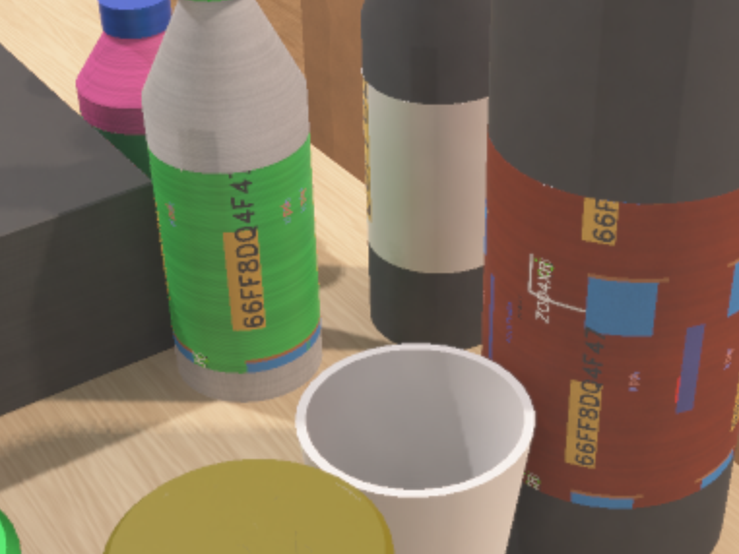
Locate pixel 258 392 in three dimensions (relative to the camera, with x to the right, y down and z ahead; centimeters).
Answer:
(-4.4, 4.6, 57.9)

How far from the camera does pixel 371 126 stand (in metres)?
0.563

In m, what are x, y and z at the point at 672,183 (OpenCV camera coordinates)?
(0.082, -0.025, 0.399)

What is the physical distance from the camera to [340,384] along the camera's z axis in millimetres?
463

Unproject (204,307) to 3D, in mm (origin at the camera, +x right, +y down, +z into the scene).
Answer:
(-63, 12, 557)

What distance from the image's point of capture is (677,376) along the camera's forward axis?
0.439 metres

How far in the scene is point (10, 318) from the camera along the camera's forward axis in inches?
21.97

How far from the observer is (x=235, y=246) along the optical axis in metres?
0.539

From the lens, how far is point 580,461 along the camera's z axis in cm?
46.0

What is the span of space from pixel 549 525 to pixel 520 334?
74 mm

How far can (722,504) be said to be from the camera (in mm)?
497

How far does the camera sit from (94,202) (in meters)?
0.556

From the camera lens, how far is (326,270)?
0.658 m
